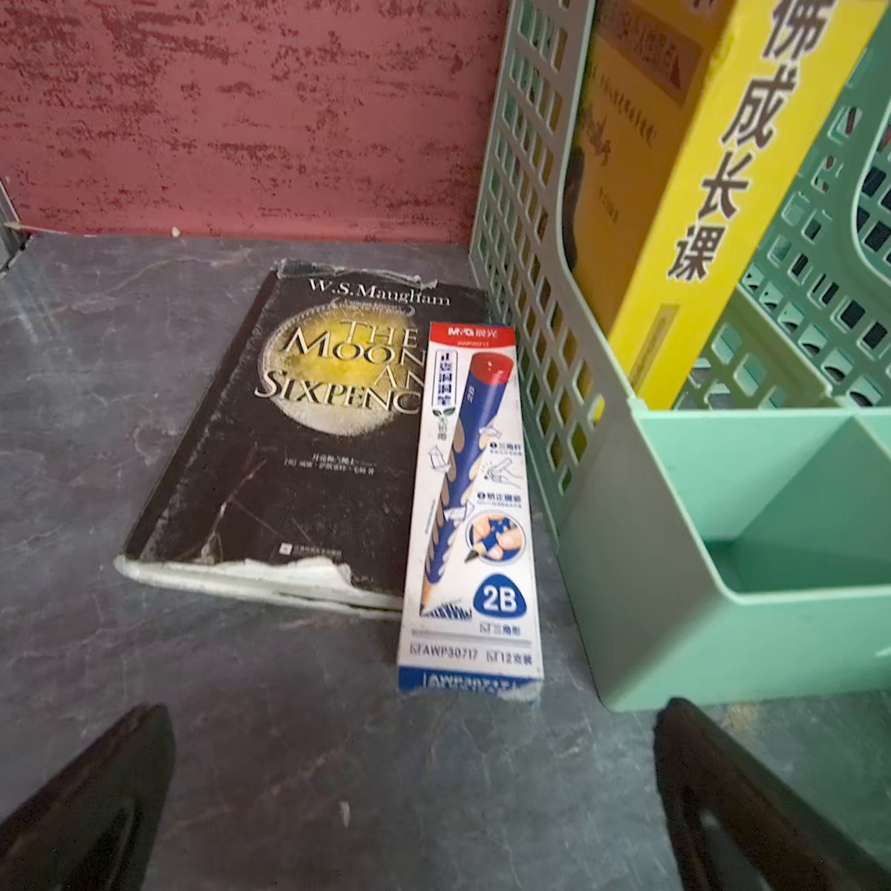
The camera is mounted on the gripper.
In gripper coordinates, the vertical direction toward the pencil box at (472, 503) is down.
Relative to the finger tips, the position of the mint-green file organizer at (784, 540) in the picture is higher.
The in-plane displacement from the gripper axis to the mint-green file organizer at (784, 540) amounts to 151 millimeters to the right and 36 millimeters down.
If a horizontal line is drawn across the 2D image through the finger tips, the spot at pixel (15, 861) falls below it.
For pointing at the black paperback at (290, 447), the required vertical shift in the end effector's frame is down.
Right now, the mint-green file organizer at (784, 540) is 184 millimeters from the gripper tips.
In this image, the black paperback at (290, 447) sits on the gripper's left.
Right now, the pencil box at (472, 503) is 115 millimeters from the gripper tips.
